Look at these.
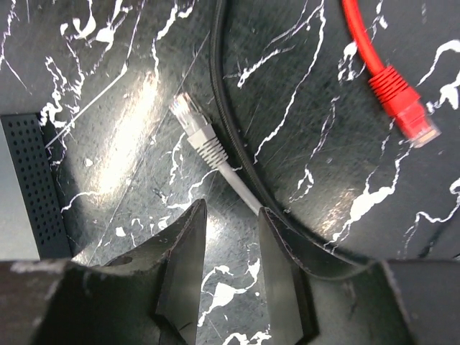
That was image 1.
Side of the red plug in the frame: right.
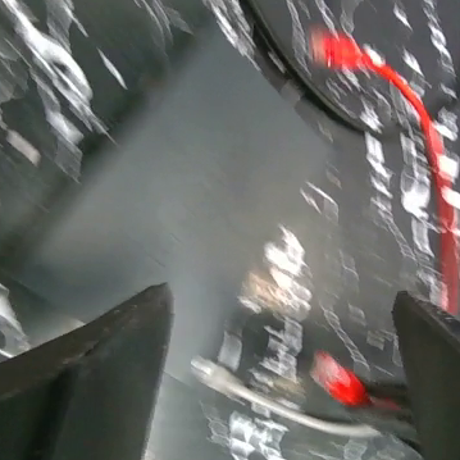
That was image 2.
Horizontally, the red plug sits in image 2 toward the right.
